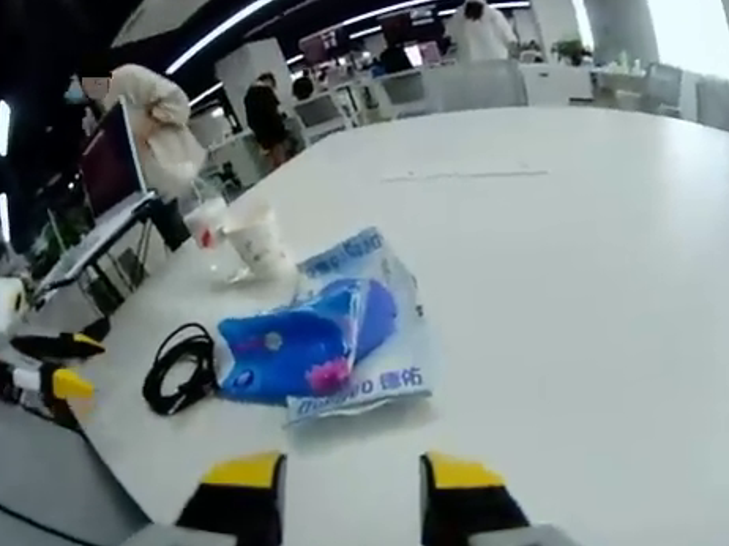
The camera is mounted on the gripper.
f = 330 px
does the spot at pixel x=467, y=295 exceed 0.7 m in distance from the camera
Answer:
No.
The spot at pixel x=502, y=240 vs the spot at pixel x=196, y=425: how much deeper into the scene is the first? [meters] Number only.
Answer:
0.087
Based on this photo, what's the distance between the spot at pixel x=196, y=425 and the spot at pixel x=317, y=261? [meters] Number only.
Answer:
0.214
